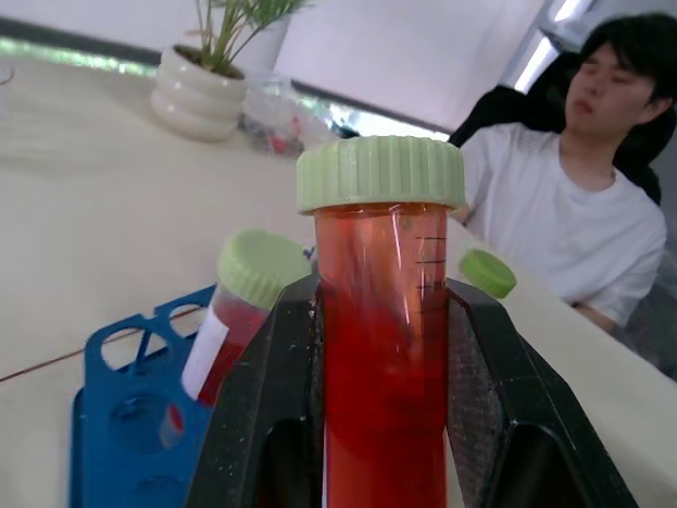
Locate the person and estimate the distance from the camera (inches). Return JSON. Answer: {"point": [576, 213], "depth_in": 34.3}
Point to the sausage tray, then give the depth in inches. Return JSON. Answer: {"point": null, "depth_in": null}
